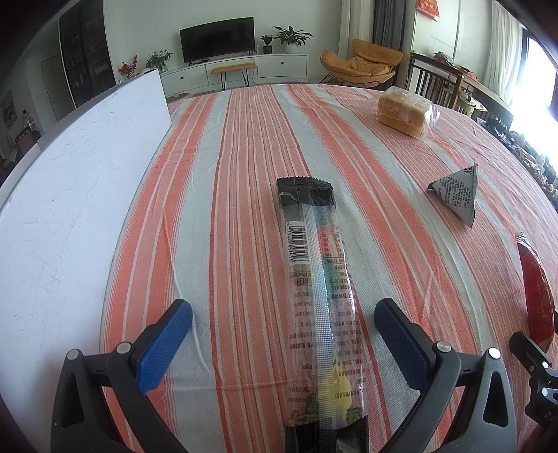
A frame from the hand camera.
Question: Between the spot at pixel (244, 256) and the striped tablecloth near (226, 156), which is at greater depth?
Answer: striped tablecloth near (226, 156)

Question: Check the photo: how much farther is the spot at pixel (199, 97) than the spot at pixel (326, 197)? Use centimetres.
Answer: 20.0

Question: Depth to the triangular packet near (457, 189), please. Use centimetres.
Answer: 14.4

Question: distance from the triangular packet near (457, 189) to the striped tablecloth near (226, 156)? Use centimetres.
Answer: 22.4

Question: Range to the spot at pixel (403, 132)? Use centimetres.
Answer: 24.8

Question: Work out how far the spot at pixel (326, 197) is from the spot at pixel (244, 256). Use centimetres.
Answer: 7.2

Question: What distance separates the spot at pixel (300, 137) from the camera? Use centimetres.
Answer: 22.0

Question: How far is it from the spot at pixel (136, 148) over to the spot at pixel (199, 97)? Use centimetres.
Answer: 27.5

